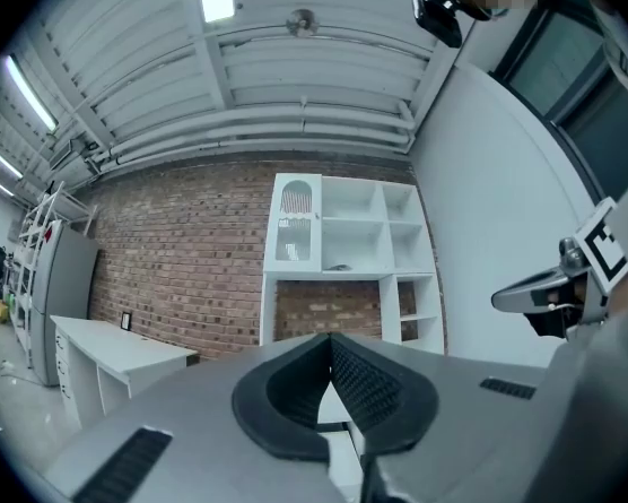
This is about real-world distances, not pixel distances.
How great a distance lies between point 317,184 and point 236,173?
0.92 meters

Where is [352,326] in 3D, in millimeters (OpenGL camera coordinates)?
(260, -510, -1081)

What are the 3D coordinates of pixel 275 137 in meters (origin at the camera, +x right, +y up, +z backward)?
(-0.384, 1.081, -1.440)

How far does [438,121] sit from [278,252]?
1811 mm

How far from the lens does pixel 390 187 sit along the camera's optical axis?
1112 mm

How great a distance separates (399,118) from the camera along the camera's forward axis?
143.4 cm

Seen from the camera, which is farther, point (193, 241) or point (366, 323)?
point (193, 241)

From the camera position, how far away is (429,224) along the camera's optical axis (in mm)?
1370

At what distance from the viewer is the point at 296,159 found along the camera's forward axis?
1544 millimetres

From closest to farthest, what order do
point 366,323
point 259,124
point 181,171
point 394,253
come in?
point 366,323
point 394,253
point 259,124
point 181,171

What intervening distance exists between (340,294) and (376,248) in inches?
16.05

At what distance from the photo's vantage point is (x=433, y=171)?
128.9cm

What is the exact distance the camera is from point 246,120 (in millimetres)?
1351

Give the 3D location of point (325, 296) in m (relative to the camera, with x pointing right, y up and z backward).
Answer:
(0.079, -0.311, -1.144)

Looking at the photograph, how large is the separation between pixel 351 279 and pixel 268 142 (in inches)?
60.60

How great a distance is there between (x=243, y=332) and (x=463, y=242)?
1701 millimetres

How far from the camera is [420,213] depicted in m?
1.03

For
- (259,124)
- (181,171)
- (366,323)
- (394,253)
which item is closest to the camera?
(366,323)

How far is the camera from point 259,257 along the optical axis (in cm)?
122.5

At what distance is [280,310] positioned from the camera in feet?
3.64

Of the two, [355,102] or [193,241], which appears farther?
[355,102]

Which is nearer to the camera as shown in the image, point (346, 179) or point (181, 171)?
point (346, 179)

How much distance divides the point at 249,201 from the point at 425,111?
1.86 metres
